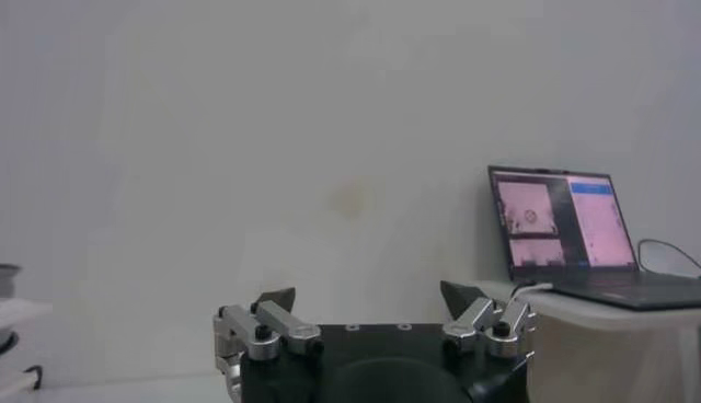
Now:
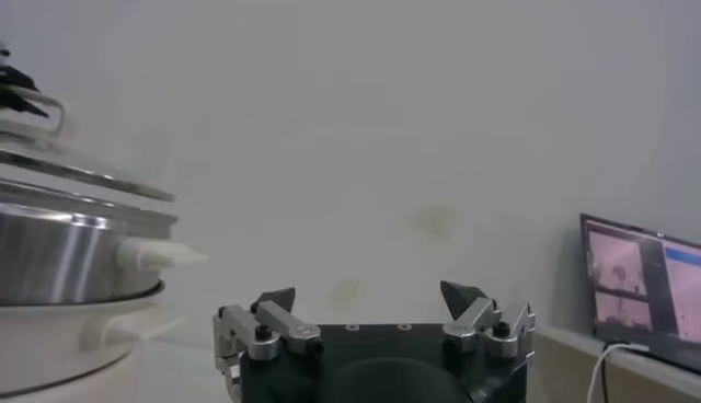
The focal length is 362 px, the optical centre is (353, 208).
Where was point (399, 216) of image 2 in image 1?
[308, 203]
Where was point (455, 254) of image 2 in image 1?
[372, 230]
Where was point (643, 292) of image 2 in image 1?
[554, 230]
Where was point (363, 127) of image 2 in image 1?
[253, 120]
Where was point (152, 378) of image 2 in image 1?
out of view
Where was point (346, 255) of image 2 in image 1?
[261, 254]
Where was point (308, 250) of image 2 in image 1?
[219, 257]
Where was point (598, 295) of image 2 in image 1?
[512, 241]
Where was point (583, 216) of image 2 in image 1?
[490, 168]
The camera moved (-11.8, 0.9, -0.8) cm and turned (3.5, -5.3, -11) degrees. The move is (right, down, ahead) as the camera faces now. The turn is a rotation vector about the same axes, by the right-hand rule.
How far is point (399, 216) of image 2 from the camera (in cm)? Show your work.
Match in image 1: (308, 203)
Lens distortion: small
Without the rotation = (308, 203) rotated by (-3.5, 5.3, 11) degrees = (341, 220)
Disparity in x = 341 - 399 = -58 px
Pixels from centre = 341 - 353 = -12 px
Depth = (focal length * move right - pixels from centre * move ahead) / disparity = (362 * (-11.8) - (-12) * (-0.8)) / (-58) = (-4271.6 - 9.6) / (-58) = -4281.2 / (-58) = 73.8 cm
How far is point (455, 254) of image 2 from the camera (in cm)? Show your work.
Match in image 1: (372, 230)
Lens distortion: small
Without the rotation = (372, 230) rotated by (-3.5, 5.3, 11) degrees = (399, 259)
Disparity in x = 399 - 455 = -56 px
Pixels from centre = 399 - 353 = 46 px
Depth = (focal length * move right - pixels from centre * move ahead) / disparity = (362 * (-11.8) - 46 * (-0.8)) / (-56) = (-4271.6 - (-36.8)) / (-56) = -4234.8 / (-56) = 75.6 cm
